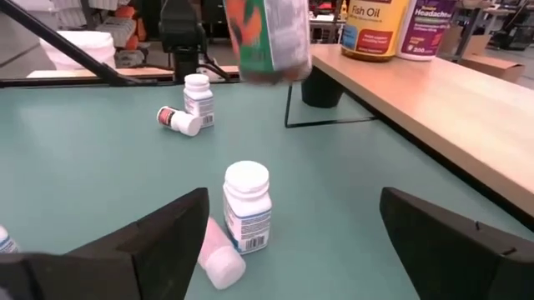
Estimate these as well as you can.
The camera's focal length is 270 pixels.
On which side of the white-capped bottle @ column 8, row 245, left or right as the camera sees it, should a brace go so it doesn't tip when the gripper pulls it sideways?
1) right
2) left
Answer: 1
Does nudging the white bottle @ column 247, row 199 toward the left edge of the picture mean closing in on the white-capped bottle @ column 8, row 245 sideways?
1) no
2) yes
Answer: 2
